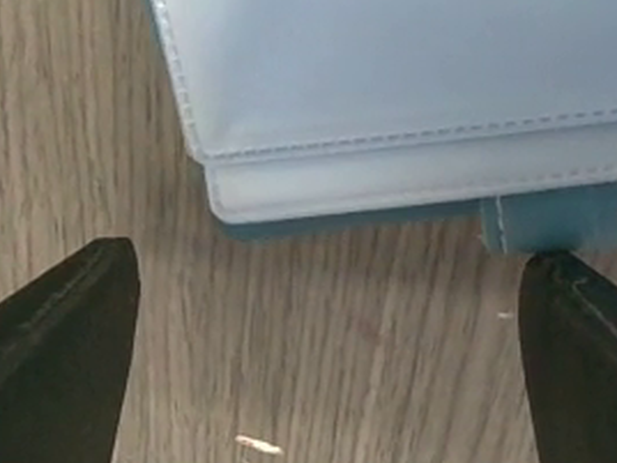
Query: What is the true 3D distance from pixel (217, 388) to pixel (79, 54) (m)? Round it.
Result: 0.07 metres.
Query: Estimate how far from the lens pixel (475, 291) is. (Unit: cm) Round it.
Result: 16 centimetres.
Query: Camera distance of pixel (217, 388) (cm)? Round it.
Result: 18 centimetres.
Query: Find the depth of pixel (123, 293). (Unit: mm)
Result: 144 millimetres.
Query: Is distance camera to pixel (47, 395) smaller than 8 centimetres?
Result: Nope.
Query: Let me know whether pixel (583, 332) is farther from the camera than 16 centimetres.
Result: Nope.
